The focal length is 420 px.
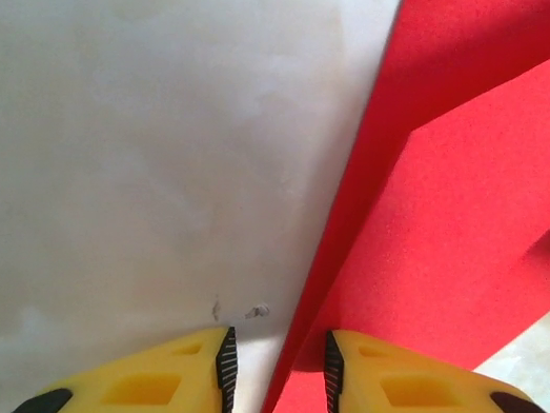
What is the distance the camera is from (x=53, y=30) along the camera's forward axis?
60 millimetres

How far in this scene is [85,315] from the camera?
8.0 cm

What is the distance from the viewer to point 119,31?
0.064 meters

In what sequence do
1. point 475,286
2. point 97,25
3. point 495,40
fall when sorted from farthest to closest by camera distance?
point 475,286
point 495,40
point 97,25

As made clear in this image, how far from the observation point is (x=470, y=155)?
0.090 meters

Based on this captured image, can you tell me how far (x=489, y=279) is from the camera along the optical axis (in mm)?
115

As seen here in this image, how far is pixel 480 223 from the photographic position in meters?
0.102

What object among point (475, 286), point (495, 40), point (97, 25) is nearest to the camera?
point (97, 25)

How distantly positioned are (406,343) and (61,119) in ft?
0.320

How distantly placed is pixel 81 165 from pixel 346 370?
0.187 ft

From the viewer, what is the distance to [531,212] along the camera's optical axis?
10.8 cm

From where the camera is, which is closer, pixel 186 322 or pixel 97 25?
pixel 97 25

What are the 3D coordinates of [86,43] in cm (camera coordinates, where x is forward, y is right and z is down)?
(6.3, -2.9, -2.5)

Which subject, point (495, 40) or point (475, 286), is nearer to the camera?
point (495, 40)

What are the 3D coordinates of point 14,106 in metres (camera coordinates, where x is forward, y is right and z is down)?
(0.062, -0.040, -0.015)

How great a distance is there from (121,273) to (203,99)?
36 mm

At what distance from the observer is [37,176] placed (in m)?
0.067

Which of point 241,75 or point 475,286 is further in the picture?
point 475,286

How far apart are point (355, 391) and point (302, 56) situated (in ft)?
0.190

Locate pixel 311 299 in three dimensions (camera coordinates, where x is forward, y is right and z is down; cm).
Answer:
(9.6, 0.8, 2.1)

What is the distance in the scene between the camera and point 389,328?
105 millimetres

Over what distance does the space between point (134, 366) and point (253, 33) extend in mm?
62

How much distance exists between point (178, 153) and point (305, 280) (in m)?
0.042
